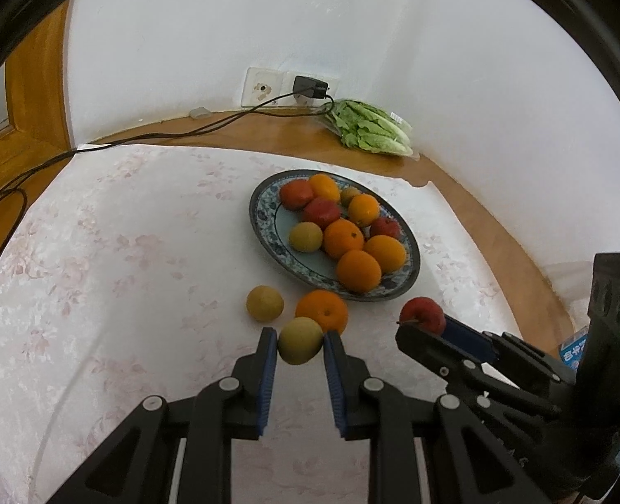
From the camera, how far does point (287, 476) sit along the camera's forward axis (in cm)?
10.3

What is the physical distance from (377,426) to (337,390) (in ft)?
0.08

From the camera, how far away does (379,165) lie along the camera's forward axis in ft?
1.44

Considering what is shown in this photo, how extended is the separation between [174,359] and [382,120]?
520 mm

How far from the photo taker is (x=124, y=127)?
30.0 cm

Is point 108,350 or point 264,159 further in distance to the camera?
point 264,159

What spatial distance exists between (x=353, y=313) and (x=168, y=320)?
0.14 meters

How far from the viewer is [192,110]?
1.229 feet

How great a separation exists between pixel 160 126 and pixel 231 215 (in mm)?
270

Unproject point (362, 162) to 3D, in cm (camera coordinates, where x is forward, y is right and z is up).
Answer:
(42.1, 9.2, 15.9)

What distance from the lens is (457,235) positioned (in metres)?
0.34

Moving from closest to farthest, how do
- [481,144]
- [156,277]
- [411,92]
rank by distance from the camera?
[156,277]
[481,144]
[411,92]

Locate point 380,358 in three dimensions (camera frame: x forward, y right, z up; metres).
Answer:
(0.176, 0.055, -0.080)

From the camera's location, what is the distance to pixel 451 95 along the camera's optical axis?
1.610 ft

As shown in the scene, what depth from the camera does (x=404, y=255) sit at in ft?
0.72

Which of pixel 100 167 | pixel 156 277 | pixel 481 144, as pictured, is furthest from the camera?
pixel 481 144

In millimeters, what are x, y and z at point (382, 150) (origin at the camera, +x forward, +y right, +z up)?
(461, 144, 202)

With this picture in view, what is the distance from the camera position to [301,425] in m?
0.13

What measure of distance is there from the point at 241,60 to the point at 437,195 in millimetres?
434

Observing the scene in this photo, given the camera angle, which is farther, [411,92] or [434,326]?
[411,92]

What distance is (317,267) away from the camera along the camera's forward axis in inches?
8.27

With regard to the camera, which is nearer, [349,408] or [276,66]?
[349,408]

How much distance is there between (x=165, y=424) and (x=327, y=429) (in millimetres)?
111
